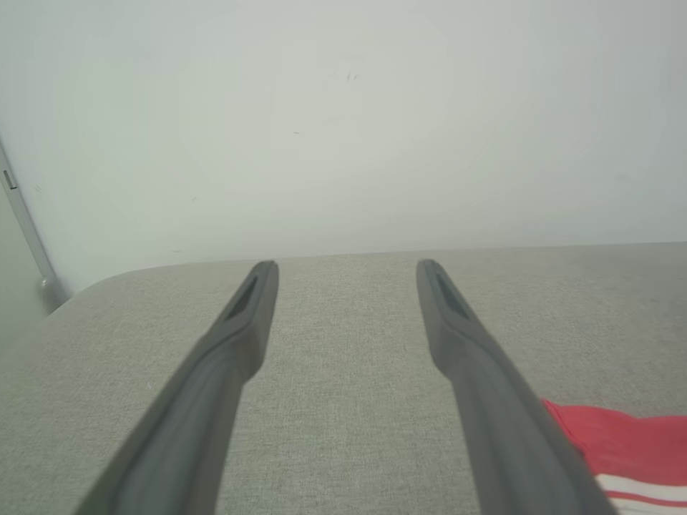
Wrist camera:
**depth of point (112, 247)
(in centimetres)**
74.9 cm

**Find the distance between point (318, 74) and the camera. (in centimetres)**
59.5 cm

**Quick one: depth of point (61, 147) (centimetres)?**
65.4 cm

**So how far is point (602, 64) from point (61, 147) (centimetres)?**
100.2 cm

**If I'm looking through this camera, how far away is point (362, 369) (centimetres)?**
30.5 cm

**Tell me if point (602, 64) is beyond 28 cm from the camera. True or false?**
true

